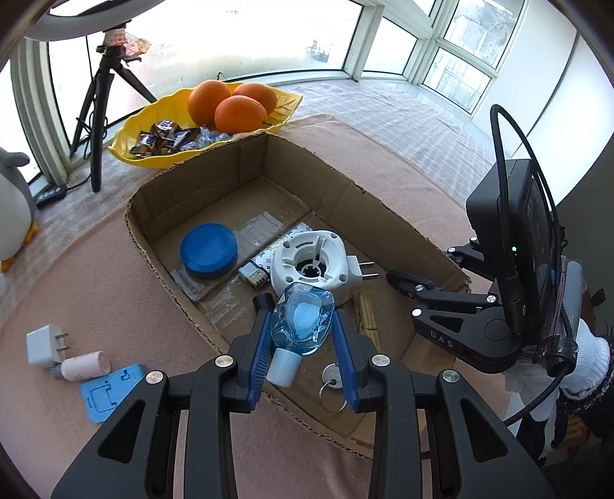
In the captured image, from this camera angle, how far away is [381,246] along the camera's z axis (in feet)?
0.721

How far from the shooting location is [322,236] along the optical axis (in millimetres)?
174

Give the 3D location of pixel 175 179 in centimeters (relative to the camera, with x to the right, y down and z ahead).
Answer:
(-11.1, -6.7, 17.8)

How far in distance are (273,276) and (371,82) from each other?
3.098 feet

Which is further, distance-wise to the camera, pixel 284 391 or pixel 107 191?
pixel 107 191

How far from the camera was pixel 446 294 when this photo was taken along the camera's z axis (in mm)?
150

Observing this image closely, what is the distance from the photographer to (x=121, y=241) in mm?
193

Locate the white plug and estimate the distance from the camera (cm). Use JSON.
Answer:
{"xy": [313, 265], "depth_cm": 17.7}

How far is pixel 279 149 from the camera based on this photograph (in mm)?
231

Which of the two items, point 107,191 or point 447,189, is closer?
point 107,191

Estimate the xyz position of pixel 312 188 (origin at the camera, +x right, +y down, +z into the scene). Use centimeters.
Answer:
(1.1, -6.9, 23.7)

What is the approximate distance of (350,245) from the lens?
24.1cm

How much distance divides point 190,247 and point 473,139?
106.1 centimetres

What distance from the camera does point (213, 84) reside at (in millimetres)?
269

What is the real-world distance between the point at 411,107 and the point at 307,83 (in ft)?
1.279

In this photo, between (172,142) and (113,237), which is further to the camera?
(172,142)

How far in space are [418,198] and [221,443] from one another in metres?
0.367

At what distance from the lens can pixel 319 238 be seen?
17.4 cm

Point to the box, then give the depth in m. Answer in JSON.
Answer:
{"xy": [384, 207], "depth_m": 0.196}
